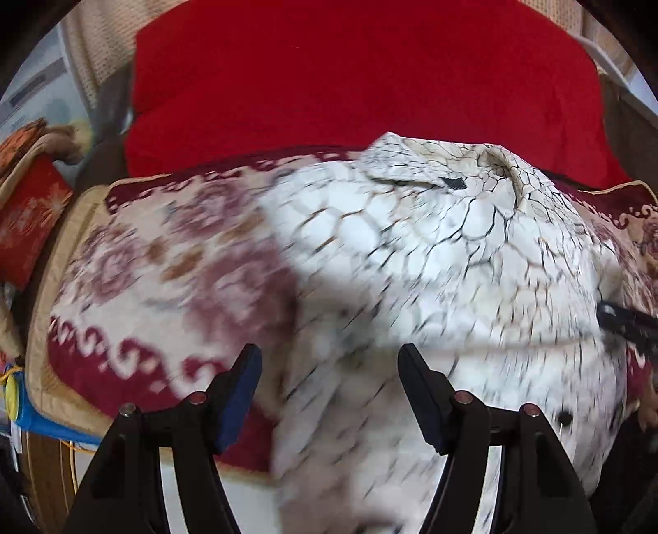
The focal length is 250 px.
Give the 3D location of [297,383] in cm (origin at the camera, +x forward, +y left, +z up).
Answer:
(17.2, 2.1, -7.3)

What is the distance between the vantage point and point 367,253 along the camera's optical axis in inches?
8.74

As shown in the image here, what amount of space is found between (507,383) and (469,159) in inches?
12.60

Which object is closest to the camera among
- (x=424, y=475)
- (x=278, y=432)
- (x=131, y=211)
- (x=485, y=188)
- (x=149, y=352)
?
(x=424, y=475)

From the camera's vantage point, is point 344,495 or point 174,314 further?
point 174,314

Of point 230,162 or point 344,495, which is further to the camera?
point 230,162

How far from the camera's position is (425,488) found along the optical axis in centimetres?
11.6

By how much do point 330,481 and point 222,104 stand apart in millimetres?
623

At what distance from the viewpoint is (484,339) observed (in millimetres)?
168

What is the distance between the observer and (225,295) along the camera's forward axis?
0.796ft

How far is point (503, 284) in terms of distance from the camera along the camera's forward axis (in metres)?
0.191

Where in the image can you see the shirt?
[432,263]

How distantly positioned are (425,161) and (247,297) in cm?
29.9

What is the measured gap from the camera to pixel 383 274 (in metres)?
0.208

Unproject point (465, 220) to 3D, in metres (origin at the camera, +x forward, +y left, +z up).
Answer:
(0.227, -0.143, 0.065)

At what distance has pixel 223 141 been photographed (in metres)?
0.424

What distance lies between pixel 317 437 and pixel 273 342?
0.293 ft

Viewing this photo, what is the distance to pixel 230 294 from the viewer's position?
0.242 m
